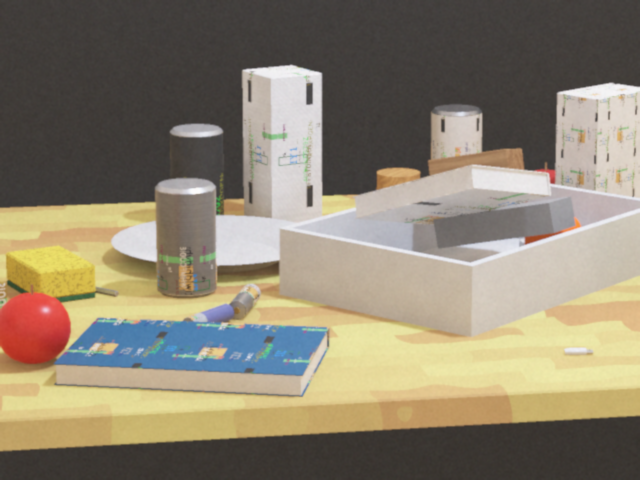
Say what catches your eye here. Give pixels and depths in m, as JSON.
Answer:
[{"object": "block", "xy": [505, 223], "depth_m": 2.311}, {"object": "can", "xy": [186, 238], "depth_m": 2.255}]

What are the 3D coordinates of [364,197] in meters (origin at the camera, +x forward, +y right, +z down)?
(2.299, 0.049, -0.047)

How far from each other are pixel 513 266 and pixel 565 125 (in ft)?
1.266

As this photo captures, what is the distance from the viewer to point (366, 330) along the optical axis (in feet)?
7.063

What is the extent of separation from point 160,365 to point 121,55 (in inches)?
36.31

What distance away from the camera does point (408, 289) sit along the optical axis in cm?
217.1

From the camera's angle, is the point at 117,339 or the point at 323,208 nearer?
the point at 117,339

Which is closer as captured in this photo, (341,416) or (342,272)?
(341,416)

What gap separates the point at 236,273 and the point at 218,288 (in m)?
0.068

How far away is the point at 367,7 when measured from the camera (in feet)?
9.319

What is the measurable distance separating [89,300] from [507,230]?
46.7 cm

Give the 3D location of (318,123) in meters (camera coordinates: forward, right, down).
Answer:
(2.572, -0.002, -0.144)

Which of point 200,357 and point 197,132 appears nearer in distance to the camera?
point 200,357

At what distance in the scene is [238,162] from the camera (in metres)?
2.861

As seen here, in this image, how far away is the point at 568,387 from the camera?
1964mm

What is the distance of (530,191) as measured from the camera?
2244mm

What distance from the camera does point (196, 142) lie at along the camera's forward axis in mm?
2565

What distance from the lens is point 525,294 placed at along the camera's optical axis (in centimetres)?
219.4
